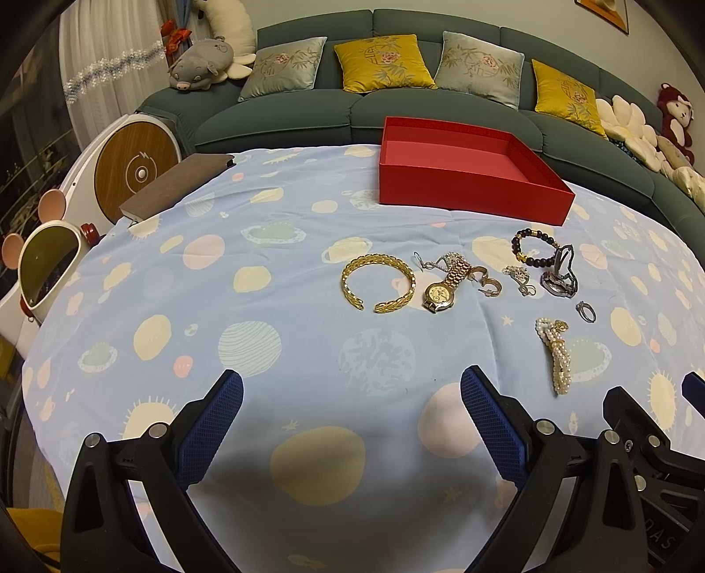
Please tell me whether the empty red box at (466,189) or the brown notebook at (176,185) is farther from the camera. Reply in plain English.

Comparing the brown notebook at (176,185) and the empty red box at (466,189), the more distant object is the brown notebook.

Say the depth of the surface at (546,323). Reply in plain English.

By my estimate, the surface at (546,323) is 18.3cm from the camera.

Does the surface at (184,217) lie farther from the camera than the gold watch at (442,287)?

Yes.

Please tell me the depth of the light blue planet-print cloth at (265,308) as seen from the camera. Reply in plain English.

In camera coordinates, the light blue planet-print cloth at (265,308) has a depth of 20.8cm.

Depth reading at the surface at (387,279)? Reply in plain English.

In camera coordinates, the surface at (387,279) has a depth of 22.2cm.

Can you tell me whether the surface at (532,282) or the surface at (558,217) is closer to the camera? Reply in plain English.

When the surface at (532,282) and the surface at (558,217) are compared by distance to the camera, the closer is the surface at (532,282).

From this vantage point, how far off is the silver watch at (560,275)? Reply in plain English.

The silver watch at (560,275) appears at a camera distance of 21.0cm.

